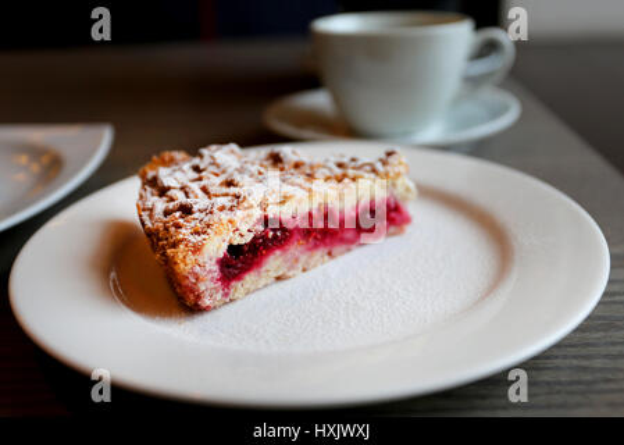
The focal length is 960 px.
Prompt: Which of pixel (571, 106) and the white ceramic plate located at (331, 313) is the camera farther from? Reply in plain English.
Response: Comparing pixel (571, 106) with the white ceramic plate located at (331, 313), the object at greater depth is pixel (571, 106).

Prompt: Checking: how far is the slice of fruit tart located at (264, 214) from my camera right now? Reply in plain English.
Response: In this image, the depth of the slice of fruit tart located at (264, 214) is roughly 0.369m.

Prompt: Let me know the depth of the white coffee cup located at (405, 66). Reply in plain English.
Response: The white coffee cup located at (405, 66) lies at roughly 0.482m from the camera.

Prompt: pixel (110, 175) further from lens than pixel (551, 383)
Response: yes

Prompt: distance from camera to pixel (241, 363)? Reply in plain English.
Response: The depth at pixel (241, 363) is 0.296m.

